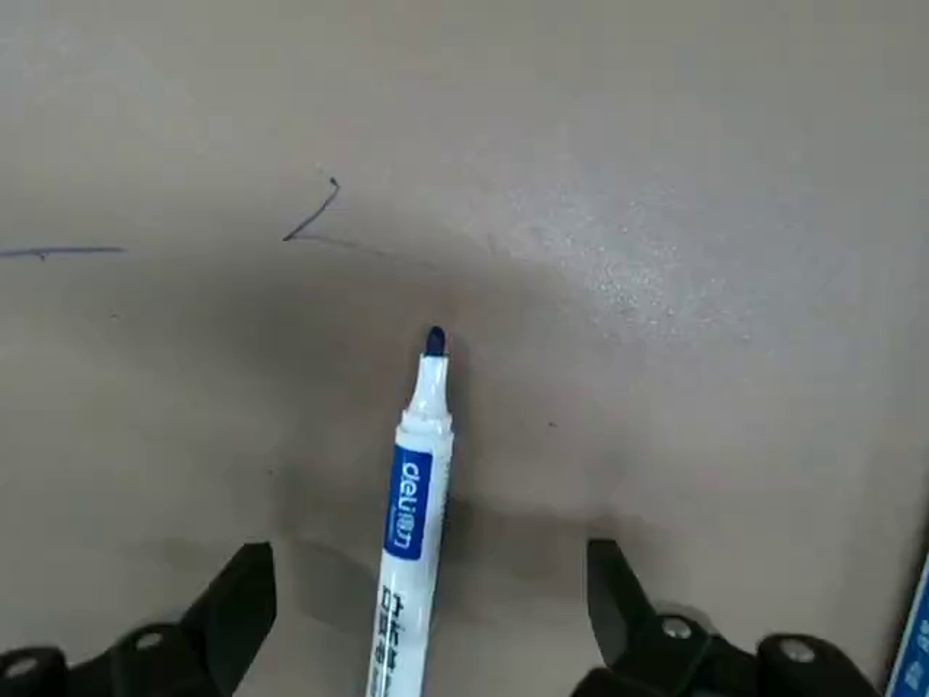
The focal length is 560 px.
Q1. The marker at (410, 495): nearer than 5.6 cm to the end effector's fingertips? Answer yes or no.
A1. Yes

